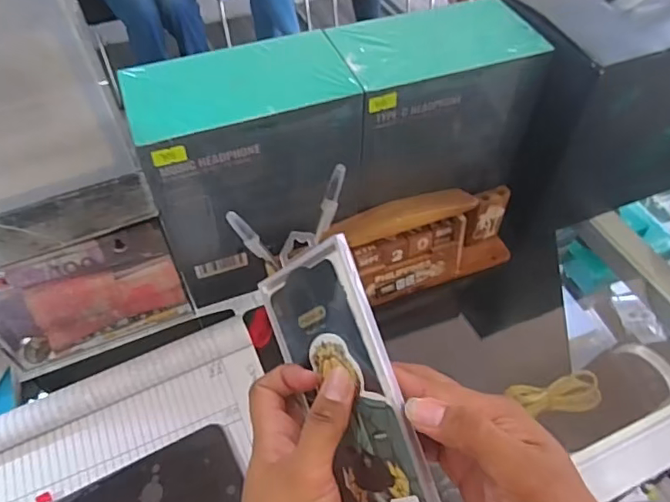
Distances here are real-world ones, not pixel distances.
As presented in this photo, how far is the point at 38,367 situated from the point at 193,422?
15.4cm

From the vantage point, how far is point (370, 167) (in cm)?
43.4

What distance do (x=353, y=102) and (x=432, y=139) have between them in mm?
89

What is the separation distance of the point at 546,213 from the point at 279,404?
1.092 feet

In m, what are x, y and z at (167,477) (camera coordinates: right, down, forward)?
(-0.124, 0.168, 0.390)

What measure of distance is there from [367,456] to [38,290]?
0.278 meters

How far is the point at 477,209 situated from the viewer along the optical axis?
19.28 inches

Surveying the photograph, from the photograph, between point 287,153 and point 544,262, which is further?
point 544,262

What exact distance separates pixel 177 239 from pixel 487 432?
0.892 feet

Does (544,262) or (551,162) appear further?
(544,262)

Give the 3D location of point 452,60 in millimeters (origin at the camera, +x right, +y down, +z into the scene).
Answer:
(91, -147, 405)

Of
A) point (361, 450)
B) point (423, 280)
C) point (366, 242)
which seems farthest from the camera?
point (423, 280)

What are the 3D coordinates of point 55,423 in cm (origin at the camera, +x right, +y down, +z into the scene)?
(-22.2, 13.7, 41.8)

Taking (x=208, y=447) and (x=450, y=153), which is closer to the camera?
(x=208, y=447)

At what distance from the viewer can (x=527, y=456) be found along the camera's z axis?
0.261m

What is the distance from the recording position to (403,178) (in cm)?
45.8

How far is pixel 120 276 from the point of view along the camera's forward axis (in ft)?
1.374

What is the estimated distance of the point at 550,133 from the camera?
0.452 m

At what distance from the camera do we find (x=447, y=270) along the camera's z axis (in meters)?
0.500

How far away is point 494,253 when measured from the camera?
524 millimetres

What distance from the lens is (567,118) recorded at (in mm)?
431

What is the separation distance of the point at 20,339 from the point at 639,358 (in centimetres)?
66.7

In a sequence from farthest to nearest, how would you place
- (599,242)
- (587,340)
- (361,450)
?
(587,340) → (599,242) → (361,450)
